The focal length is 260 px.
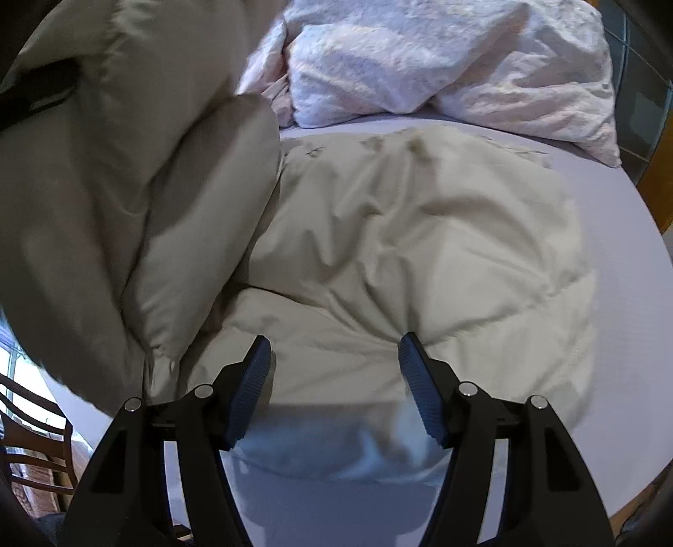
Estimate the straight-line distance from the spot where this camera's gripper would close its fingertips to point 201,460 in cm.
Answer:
9.2

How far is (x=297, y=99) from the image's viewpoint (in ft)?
1.057

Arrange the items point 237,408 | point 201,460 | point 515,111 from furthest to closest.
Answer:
1. point 515,111
2. point 237,408
3. point 201,460

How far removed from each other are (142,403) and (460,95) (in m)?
0.428

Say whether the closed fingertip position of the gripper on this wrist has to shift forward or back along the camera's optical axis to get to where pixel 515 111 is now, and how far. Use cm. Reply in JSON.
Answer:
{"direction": "forward", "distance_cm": 11.5}

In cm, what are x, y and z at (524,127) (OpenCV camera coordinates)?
(27.6, -21.3, 25.8)

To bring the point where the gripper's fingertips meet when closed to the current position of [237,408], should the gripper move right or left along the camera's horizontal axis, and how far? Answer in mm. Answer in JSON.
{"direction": "left", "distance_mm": 33}

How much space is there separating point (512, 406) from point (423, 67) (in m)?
0.362

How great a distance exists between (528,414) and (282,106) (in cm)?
43.4

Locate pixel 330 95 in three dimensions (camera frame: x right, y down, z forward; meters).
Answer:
(-0.008, -0.250, 0.303)

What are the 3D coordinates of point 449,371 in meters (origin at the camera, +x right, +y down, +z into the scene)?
(0.041, 0.035, 0.082)

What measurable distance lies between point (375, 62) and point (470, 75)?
0.133 metres

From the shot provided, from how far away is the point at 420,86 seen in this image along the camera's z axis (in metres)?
0.268

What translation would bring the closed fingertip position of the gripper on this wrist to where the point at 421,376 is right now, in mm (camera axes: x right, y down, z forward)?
(30, 2, -43)

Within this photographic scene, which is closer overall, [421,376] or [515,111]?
[421,376]

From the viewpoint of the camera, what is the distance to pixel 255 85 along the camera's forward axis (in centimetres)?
30.1

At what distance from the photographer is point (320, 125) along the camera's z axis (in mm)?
346

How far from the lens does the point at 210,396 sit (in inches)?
2.69

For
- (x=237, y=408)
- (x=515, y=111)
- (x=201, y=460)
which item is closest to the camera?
(x=201, y=460)

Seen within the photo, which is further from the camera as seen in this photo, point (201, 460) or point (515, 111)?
point (515, 111)

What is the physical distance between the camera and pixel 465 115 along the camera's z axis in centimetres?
28.9

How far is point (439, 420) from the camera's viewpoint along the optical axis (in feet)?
0.215

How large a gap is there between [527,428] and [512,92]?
15.24 inches

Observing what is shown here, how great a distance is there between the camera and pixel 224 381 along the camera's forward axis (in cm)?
7.8

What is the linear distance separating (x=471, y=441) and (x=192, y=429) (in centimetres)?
7.5

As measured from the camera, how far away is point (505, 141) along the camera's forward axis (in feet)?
0.894

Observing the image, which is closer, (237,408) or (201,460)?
(201,460)
